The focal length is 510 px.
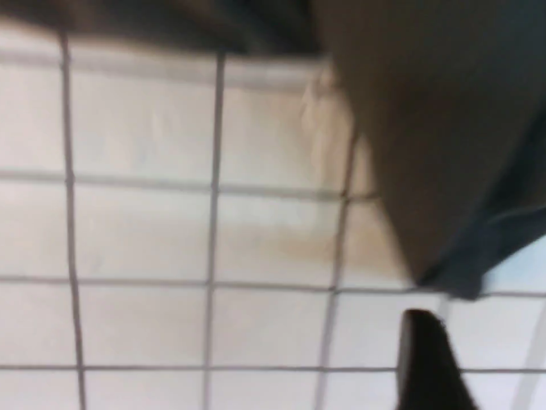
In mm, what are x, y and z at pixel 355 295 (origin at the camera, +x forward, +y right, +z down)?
(194, 31, 35)

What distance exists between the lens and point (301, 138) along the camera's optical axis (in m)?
0.171

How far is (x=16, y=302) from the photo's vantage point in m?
0.194

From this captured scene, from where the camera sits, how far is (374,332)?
201 millimetres

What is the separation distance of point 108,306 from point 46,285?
2.2 cm

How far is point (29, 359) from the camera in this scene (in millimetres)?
202

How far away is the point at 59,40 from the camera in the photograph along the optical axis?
0.161 m

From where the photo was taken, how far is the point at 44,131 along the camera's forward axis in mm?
170

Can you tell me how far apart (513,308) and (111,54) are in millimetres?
172

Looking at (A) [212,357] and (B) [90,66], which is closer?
(B) [90,66]

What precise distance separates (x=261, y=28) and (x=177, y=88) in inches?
1.26

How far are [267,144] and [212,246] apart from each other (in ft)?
0.139

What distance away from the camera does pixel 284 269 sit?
189 mm

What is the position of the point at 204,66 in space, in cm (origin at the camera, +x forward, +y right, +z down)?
(16.3, -2.1, -4.3)

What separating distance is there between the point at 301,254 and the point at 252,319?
3.4cm

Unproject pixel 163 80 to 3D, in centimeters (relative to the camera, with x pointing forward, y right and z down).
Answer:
(16.5, -3.4, -3.9)

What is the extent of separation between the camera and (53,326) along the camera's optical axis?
0.198 m

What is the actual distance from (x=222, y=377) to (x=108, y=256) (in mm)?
66

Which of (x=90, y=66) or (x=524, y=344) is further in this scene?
(x=524, y=344)

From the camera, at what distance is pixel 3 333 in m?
0.199
